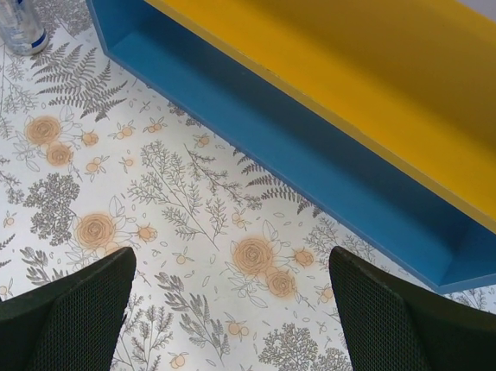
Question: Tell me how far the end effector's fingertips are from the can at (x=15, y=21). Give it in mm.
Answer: 428 millimetres.

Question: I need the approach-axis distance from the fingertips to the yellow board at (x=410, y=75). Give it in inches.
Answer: 7.7 inches.

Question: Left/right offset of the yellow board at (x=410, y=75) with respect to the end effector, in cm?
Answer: Right: 15.2 centimetres.

